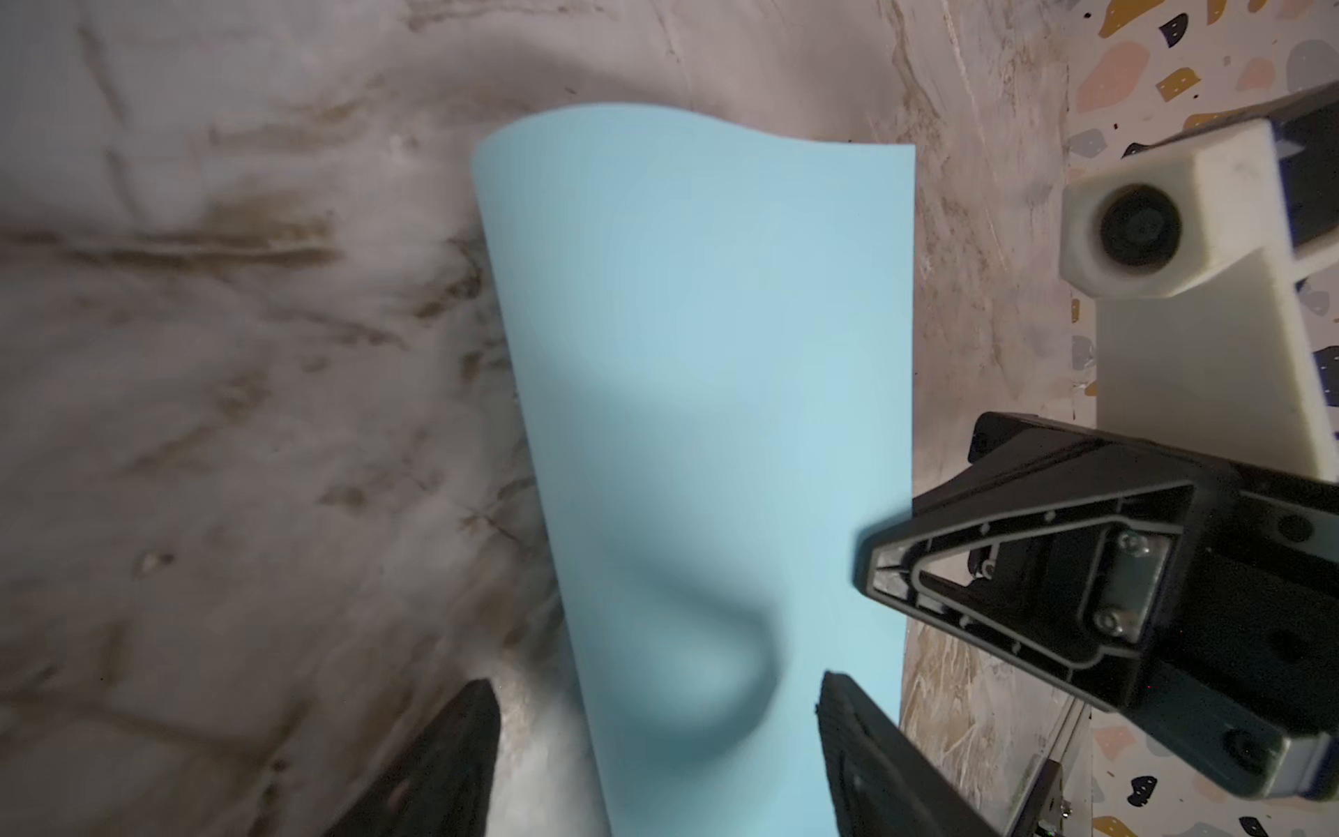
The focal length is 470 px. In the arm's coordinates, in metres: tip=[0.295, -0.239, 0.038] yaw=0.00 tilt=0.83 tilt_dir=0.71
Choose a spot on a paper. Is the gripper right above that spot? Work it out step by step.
Paper: pixel (697, 327)
Where the gripper would land: (614, 687)
Gap right in the image ≈ 0.003 m
Gap up in the image ≈ 0.071 m
Image right, in the arm's axes = (cos(yaw), sin(yaw)) = (cos(0.00), sin(0.00)) = (1.000, 0.000)
Image up, in the arm's axes = (-sin(yaw), cos(yaw)) = (0.000, 1.000)
Move = gap right × image right + gap up × image up = 0.003 × (1.000, 0.000) + 0.071 × (0.000, 1.000) = (0.003, 0.071) m
New position = tip + move = (0.295, -0.239) + (0.003, 0.071) = (0.298, -0.168) m
Distance to move = √(0.003² + 0.071²) = 0.071 m
Lined up (within 0.02 m)? 0.071 ≥ 0.02, so no
